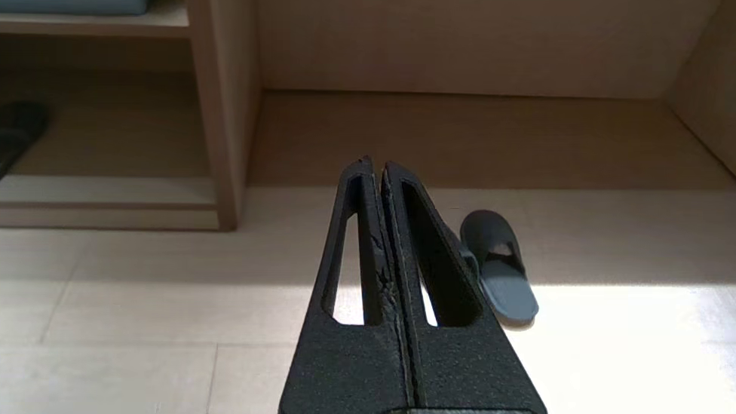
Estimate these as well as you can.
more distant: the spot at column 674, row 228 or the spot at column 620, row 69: the spot at column 620, row 69
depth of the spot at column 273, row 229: 97.9 centimeters
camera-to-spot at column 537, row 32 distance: 127.2 centimeters
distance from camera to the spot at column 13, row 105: 102.2 centimeters
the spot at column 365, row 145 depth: 118.8 centimeters
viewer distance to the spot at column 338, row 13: 119.9 centimeters
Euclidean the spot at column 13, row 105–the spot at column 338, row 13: 78.2 centimeters
